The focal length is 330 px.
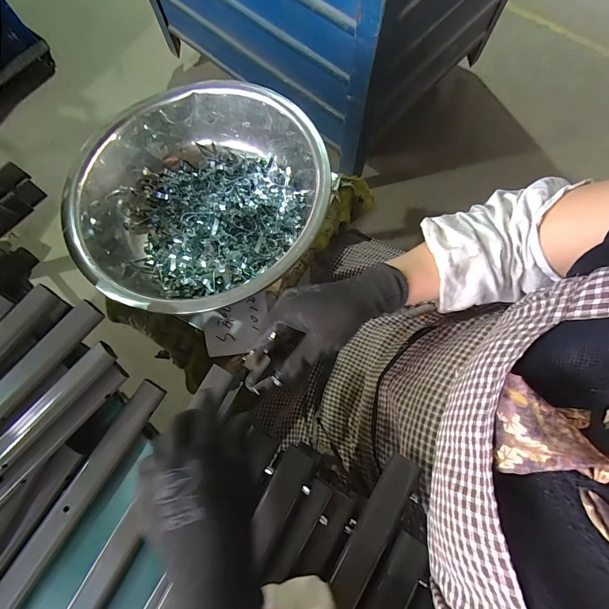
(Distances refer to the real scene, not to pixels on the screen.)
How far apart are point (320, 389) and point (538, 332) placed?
360mm

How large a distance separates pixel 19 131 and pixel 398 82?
146.4 centimetres

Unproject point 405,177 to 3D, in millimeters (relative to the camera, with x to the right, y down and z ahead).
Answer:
(409, -515, 1344)

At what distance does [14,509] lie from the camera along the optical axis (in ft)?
1.025

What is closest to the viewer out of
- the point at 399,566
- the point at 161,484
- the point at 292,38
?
the point at 161,484

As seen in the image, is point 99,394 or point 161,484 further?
point 99,394

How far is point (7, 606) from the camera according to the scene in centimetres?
31.4

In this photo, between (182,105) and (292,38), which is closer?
(182,105)

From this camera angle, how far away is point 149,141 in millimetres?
571

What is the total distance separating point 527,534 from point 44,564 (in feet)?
1.384

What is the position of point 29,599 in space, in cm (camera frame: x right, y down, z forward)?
(-26.6, 28.5, 31.9)

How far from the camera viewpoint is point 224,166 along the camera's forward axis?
0.578 meters

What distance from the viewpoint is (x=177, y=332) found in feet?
1.717

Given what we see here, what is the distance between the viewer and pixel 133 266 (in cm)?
53.4

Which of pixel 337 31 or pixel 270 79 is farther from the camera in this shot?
pixel 270 79

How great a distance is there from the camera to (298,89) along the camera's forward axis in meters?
1.037

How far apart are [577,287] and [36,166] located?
1845 millimetres

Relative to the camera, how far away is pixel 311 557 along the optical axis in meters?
0.302

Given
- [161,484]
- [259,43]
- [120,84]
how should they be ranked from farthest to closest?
[120,84] → [259,43] → [161,484]

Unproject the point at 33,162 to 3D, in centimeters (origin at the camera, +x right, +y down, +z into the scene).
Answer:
(-113.3, -59.2, 138.1)

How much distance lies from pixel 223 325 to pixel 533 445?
428 mm

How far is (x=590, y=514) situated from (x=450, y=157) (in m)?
1.437

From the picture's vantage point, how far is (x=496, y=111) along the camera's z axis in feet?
4.524
